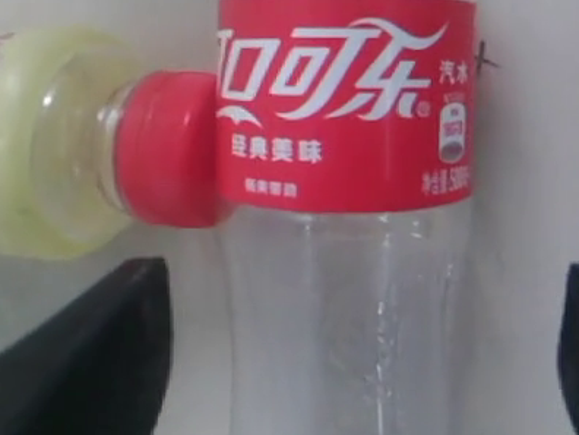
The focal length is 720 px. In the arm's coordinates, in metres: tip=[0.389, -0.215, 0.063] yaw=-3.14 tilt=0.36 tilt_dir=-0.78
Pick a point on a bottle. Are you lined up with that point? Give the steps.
Bottle: pixel (347, 8)
Going straight down, the gripper lands at: (451, 205)
Gap right in the image: about -0.012 m
Gap up in the image: about 0.052 m
Image right, in the arm's axes = (cos(yaw), sin(yaw)) = (cos(-3.14), sin(-3.14)) = (-1.000, -0.002)
Image up, in the arm's axes = (-sin(yaw), cos(yaw)) = (0.002, -1.000)
Move = gap right * image right + gap up * image up = -0.012 * (-1.000, -0.002) + 0.052 * (0.002, -1.000) = (0.012, -0.052) m
Goal = tip + move = (0.389, -0.215) + (0.012, -0.052) = (0.401, -0.267) m
Distance to move = sqrt(0.012^2 + (-0.052)^2) = 0.053 m
Lined up (within 0.02 m)? 0.053 >= 0.02, so no
